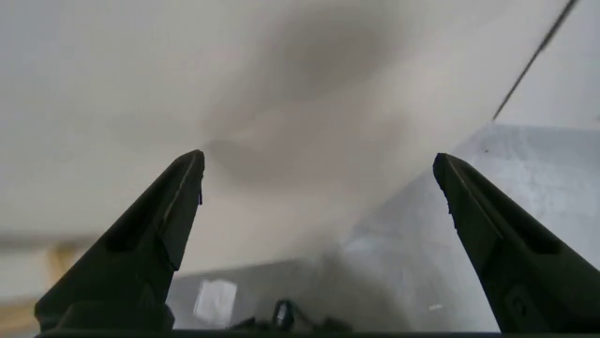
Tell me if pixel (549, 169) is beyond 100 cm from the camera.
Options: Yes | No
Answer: No
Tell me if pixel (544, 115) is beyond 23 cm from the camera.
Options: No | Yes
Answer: Yes
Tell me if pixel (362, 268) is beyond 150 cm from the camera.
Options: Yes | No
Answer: No
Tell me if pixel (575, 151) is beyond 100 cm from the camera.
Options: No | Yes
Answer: No
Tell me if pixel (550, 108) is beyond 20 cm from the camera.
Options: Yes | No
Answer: Yes
